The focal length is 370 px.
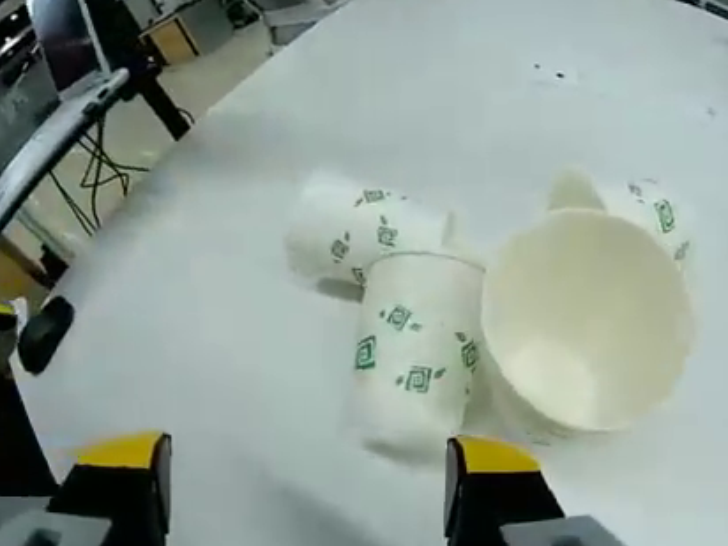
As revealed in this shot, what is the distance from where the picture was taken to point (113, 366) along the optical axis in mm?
269

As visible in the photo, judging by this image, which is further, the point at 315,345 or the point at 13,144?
the point at 13,144

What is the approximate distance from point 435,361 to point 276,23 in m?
1.437

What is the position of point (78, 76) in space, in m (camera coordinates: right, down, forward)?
(-0.391, -0.280, 0.354)

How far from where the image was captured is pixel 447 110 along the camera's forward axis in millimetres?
346

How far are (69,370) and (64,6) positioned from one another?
452 millimetres

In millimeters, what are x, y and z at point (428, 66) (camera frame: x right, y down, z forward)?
(91, -259, 417)

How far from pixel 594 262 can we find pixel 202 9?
5.051 m

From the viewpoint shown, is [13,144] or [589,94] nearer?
[589,94]

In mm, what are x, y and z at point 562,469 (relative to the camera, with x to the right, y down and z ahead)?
(106, 100, 153)

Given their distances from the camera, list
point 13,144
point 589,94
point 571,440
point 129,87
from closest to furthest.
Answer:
point 571,440 → point 589,94 → point 129,87 → point 13,144

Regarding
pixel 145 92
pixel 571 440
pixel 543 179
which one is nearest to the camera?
pixel 571 440

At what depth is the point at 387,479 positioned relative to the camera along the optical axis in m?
0.176

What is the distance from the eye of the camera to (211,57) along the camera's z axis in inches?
140.67

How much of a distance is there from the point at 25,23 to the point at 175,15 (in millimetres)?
2327

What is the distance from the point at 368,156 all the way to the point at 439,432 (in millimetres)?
259

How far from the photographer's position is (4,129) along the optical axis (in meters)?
2.918

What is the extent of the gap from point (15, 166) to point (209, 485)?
55.9cm

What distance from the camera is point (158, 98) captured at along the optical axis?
1.616 ft

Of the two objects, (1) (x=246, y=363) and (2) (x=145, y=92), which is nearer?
(1) (x=246, y=363)

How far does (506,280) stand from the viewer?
10.9 centimetres

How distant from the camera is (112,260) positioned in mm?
368

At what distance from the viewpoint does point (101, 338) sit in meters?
0.295
